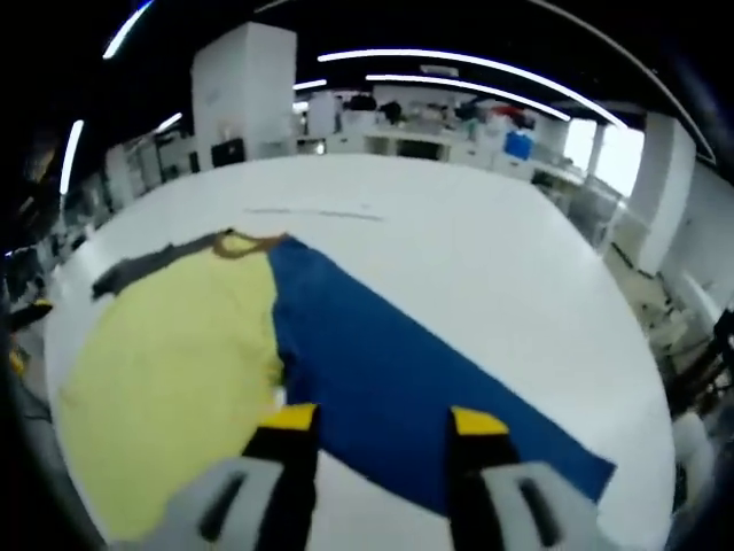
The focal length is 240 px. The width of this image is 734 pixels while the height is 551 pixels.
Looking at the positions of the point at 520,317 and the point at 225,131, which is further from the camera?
the point at 225,131

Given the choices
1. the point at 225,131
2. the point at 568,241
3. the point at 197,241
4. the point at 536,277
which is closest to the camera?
the point at 536,277

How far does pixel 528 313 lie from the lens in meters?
0.22

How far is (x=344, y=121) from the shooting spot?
1869 millimetres

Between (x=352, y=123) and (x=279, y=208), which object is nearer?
(x=279, y=208)

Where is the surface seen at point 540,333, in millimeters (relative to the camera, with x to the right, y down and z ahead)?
(166, 37, 202)

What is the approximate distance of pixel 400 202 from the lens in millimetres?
434

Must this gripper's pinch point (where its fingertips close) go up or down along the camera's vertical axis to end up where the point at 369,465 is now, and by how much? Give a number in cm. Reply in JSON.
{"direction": "down", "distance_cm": 4.9}

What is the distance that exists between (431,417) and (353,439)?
0.05 meters

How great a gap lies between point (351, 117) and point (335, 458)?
2.53 m

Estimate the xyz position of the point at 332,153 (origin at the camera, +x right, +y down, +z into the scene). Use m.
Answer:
(-0.442, -1.393, 2.003)

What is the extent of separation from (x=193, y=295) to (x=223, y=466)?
0.25 m

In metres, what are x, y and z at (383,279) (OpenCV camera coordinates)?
(0.007, -0.019, 0.258)

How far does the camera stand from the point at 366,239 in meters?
0.32

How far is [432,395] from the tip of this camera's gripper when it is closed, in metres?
0.04

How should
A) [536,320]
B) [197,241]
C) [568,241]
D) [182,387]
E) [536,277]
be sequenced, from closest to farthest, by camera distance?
[182,387] < [536,320] < [536,277] < [197,241] < [568,241]

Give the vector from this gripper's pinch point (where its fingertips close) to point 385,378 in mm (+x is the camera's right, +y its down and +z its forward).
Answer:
(-5, 4, 42)

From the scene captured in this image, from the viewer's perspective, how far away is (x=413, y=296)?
239mm

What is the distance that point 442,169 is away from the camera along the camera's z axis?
70.7cm

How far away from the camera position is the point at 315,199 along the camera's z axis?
17.54 inches

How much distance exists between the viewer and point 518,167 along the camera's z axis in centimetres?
167.3

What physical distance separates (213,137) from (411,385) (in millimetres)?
3241

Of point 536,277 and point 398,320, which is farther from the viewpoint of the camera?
point 536,277

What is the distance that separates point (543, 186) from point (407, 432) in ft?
10.46

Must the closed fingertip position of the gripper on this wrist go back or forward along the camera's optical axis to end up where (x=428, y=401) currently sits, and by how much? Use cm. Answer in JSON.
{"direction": "forward", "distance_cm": 2.8}

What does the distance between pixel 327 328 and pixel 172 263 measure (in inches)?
11.96

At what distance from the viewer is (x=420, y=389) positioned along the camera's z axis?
163mm
